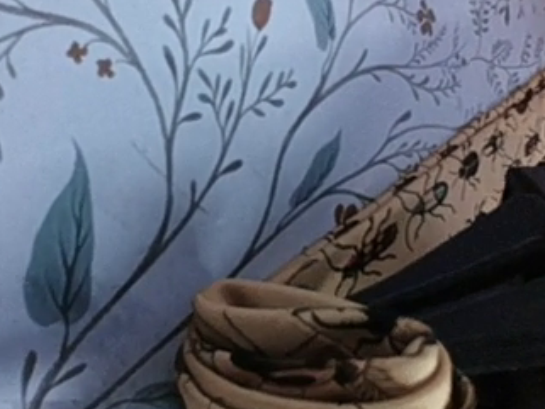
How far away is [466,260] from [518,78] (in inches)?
7.76

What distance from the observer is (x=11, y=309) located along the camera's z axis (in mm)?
90

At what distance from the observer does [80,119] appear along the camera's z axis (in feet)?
0.324

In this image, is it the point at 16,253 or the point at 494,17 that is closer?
the point at 16,253

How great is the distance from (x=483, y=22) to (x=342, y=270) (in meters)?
0.157

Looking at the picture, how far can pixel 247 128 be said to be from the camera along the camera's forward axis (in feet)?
0.433

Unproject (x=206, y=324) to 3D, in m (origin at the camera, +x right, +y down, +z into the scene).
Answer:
(-0.012, 0.023, 0.107)

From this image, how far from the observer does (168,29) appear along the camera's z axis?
0.367ft

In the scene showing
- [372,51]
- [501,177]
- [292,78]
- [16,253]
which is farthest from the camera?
[501,177]

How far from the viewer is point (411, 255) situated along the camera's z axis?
0.175m

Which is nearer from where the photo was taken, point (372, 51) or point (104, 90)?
point (104, 90)

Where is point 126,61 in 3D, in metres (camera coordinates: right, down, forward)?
(-0.028, -0.027, 0.105)

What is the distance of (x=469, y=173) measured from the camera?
210mm

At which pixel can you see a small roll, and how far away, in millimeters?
(320, 380), 92 millimeters

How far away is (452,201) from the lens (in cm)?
19.8

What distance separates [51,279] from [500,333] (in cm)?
8.7

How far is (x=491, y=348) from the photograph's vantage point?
109mm

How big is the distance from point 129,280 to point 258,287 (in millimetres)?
25
